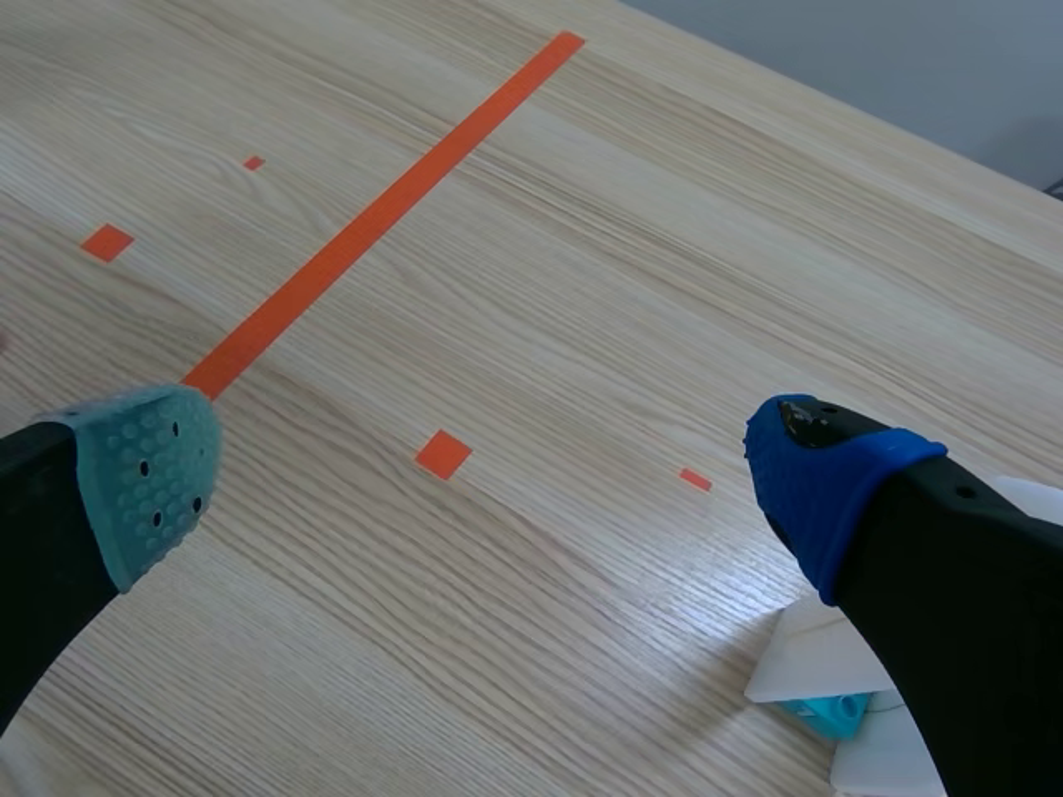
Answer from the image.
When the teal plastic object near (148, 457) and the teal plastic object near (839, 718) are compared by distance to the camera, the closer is the teal plastic object near (148, 457).
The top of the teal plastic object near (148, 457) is 21 centimeters above the work surface.
